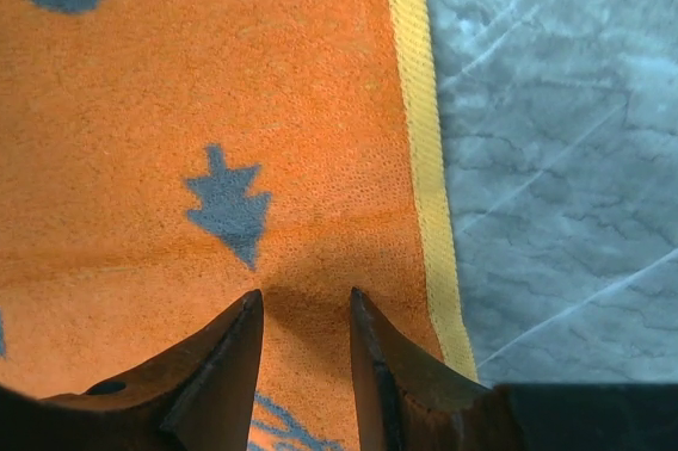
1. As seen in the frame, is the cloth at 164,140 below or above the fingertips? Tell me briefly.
In the frame, the cloth at 164,140 is above the fingertips.
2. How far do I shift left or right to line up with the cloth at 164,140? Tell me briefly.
4.3 cm left to line up with the cloth at 164,140.
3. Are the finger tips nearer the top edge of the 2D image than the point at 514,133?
No.
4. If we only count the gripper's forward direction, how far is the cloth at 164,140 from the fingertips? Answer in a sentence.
It's 3.5 cm.
